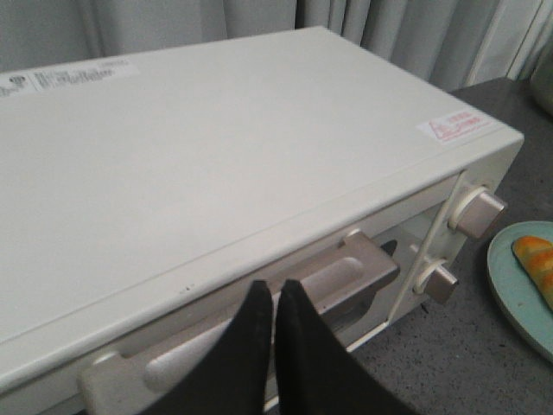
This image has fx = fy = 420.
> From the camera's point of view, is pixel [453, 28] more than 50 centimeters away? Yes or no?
Yes.
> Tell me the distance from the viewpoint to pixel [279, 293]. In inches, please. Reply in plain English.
The z-distance from the camera to pixel [279, 293] is 4.0 inches.
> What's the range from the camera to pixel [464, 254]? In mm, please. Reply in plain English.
Pixel [464, 254] has a depth from the camera of 461 millimeters.
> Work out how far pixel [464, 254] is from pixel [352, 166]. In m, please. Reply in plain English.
As the crow flies, pixel [464, 254] to pixel [352, 166] is 0.303 meters.
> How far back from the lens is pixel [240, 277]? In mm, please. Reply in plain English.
The camera is separated from pixel [240, 277] by 166 millimeters.
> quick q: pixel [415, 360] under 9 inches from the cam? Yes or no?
No.
